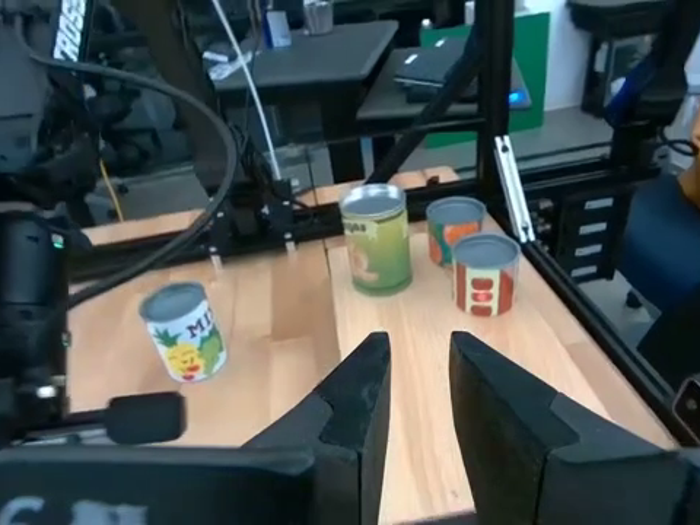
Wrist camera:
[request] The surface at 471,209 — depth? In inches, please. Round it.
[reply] About 20 inches.
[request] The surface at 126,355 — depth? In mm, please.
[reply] About 550 millimeters.
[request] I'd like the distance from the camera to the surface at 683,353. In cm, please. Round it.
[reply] About 62 centimeters.
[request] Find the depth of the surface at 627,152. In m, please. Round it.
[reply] About 0.71 meters.
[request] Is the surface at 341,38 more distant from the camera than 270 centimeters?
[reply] No.
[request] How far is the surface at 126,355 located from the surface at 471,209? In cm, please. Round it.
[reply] About 42 centimeters.
